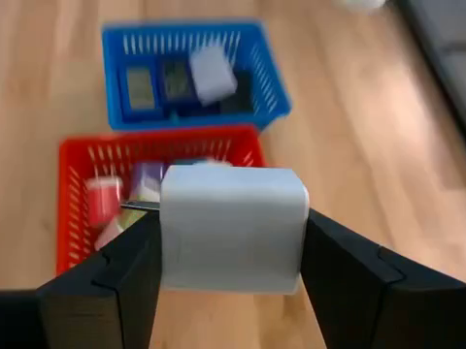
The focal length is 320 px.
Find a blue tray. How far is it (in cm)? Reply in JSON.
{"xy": [149, 40], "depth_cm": 30.2}
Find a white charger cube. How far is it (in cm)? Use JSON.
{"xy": [210, 66], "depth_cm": 30.4}
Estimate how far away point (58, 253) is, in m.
0.20
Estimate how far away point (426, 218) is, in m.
0.32
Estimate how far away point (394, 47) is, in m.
0.41
